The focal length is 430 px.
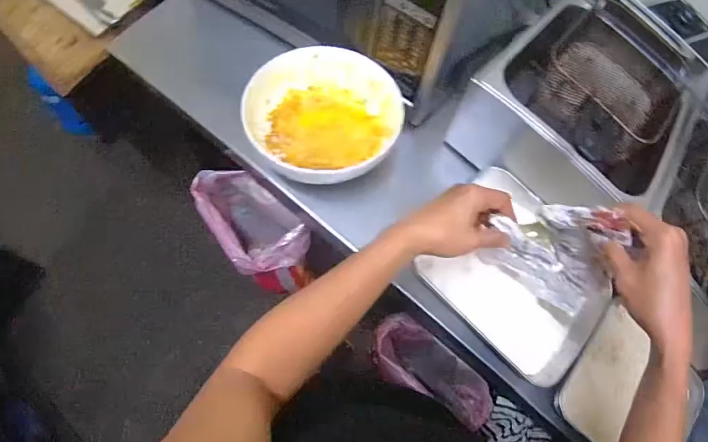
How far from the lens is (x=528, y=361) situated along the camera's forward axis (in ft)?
1.635

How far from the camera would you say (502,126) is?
0.607m

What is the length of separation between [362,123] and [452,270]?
9.46 inches

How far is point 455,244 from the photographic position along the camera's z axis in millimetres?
393

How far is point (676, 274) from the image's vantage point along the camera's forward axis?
0.258 metres

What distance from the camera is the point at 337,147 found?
0.591 m

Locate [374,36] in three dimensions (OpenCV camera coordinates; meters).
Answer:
(0.028, -0.242, 0.527)

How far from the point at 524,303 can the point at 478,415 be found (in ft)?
0.845

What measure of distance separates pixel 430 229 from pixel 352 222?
20.5 centimetres

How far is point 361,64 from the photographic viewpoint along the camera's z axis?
581 millimetres

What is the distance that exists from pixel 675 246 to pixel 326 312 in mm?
292

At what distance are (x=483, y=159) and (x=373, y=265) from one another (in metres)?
0.315

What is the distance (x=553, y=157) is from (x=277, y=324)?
47.6 centimetres

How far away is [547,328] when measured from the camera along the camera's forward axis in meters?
0.525

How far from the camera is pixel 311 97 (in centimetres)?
61.4

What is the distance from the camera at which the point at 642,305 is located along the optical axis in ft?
0.879

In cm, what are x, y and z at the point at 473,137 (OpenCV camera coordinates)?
(17.5, -12.5, 61.2)

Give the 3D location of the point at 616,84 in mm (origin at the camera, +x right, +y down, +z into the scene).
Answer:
(417, -231, 574)
